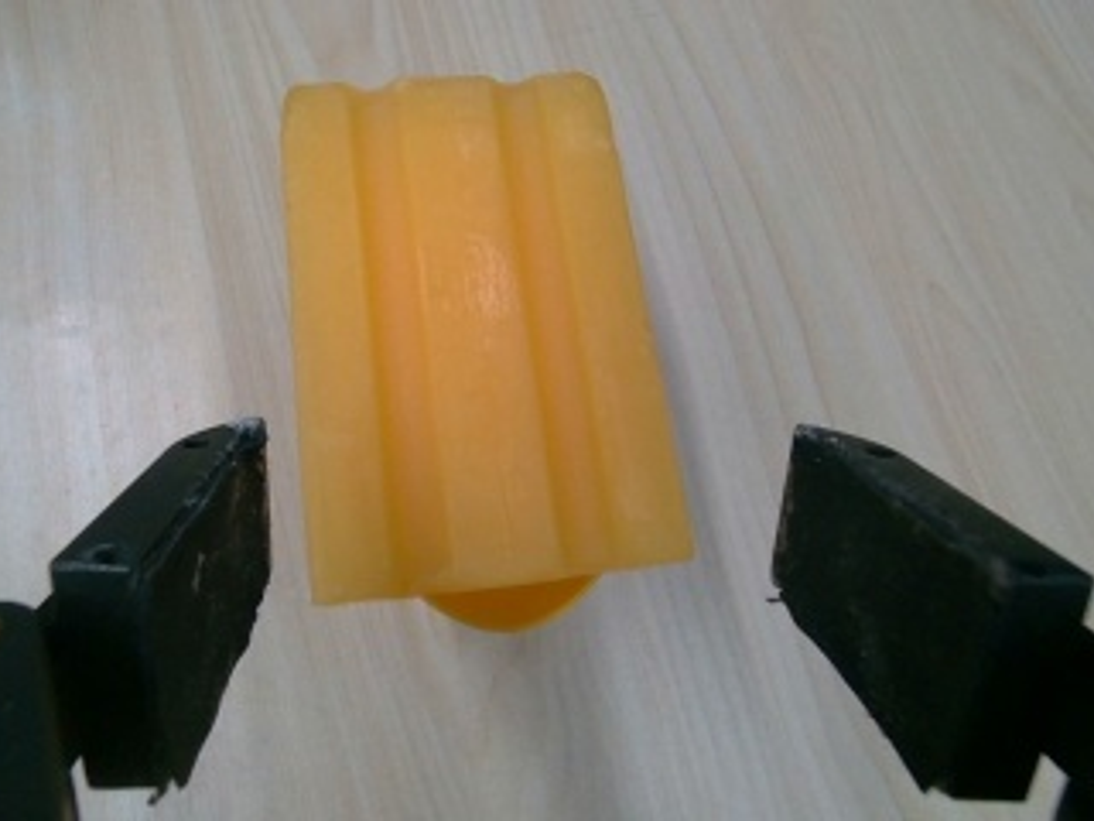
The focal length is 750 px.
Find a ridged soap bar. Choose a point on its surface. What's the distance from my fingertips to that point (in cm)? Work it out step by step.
Where the fingertips would meet: pixel (508, 453), depth ≈ 11.2 cm
Ridged soap bar: pixel (494, 487), depth ≈ 13.8 cm
Ahead = object depth - fingertip depth = 13.8 - 11.2 = 2.6 cm
Right of the fingertips ≈ -0.1 cm
Down from the fingertips ≈ 0.8 cm
Straight-line distance = sqrt(ahead^2 + right^2 + down^2) = sqrt(2.6^2 + (-0.1)^2 + 0.8^2) = 2.7 cm
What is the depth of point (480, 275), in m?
0.148
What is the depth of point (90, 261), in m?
0.236
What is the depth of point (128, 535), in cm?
7.0
